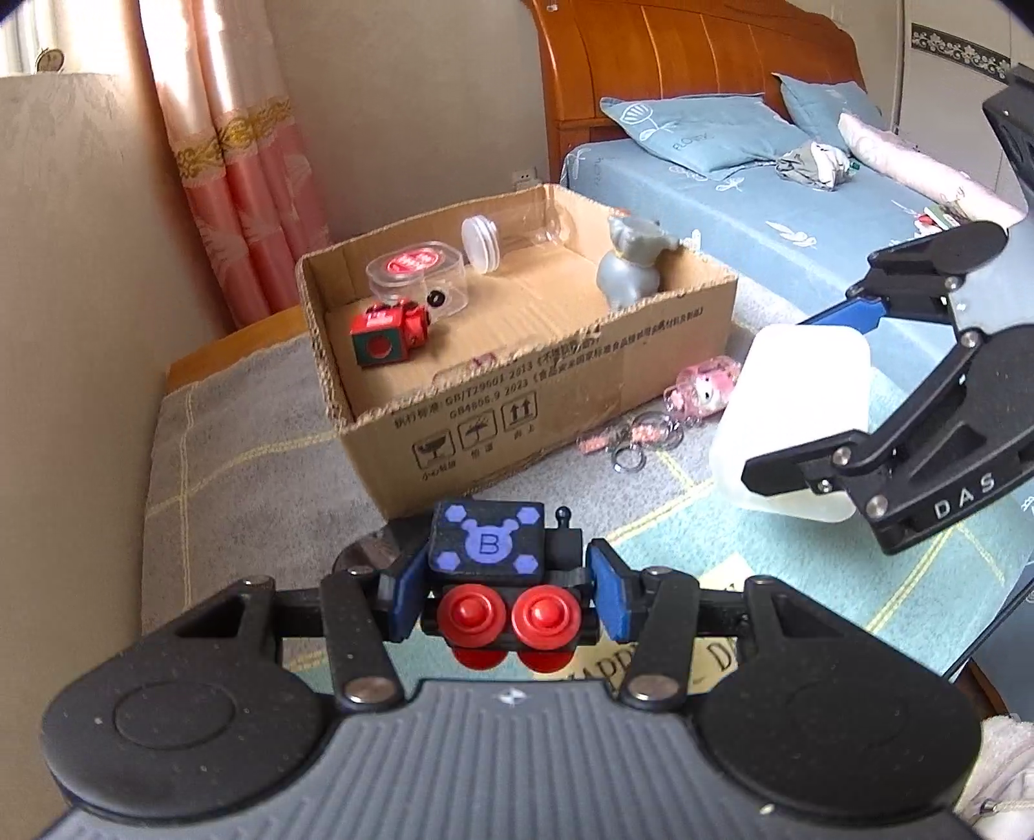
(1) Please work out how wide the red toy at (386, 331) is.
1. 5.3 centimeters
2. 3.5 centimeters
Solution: 1. 5.3 centimeters
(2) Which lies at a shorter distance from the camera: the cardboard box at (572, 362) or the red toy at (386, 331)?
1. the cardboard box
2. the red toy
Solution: 1. the cardboard box
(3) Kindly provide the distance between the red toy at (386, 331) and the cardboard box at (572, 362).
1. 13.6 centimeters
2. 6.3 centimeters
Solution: 1. 13.6 centimeters
